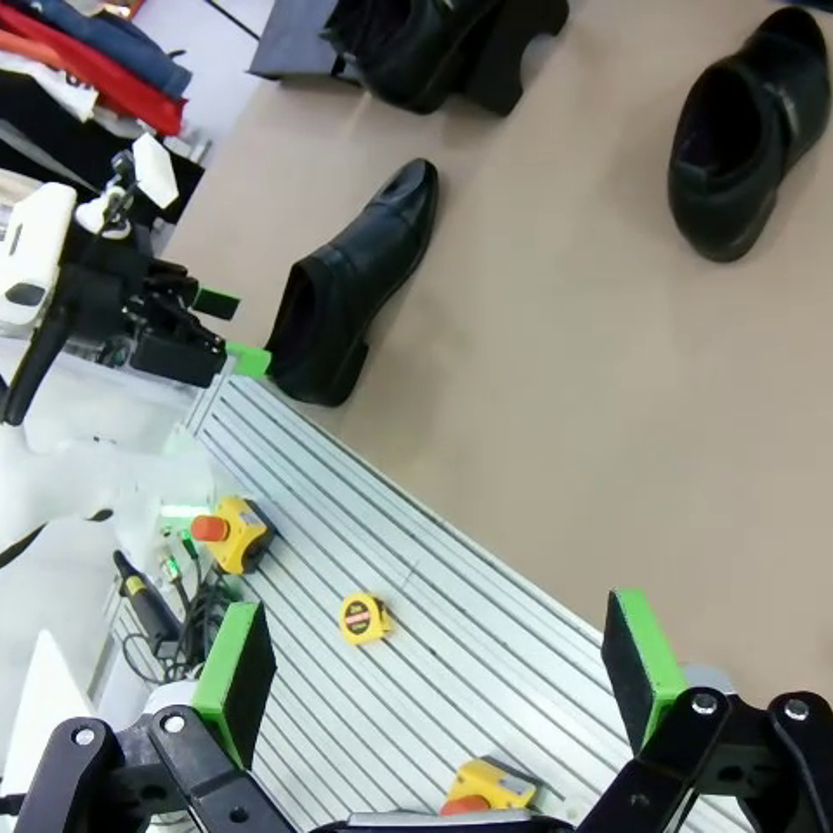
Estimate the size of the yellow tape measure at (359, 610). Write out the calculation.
Real span ≈ 6.1 cm
Edges: (352, 593), (373, 641)
Apparent span = √((373 - 352)² + (641 - 593)²) = 52 px
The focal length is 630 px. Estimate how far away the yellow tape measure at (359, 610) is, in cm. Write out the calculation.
Depth = focal length × real span / apparent span = 630 × 6.1 / 52 = 73.9 cm
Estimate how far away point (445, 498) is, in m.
0.55
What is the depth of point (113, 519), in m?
0.82
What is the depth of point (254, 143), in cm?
85.0
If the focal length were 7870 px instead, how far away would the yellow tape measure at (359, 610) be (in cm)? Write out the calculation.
Depth = focal length × real span / apparent span = 7870 × 6.1 / 52 = 923.2 cm
